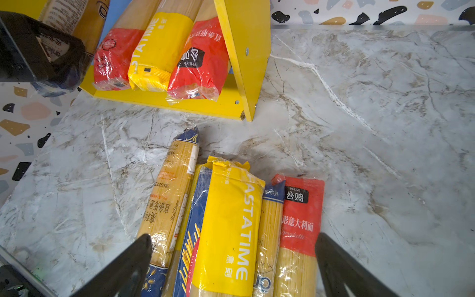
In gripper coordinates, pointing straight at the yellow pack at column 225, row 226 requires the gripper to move down.
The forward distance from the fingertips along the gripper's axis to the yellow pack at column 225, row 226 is 9.5 cm.
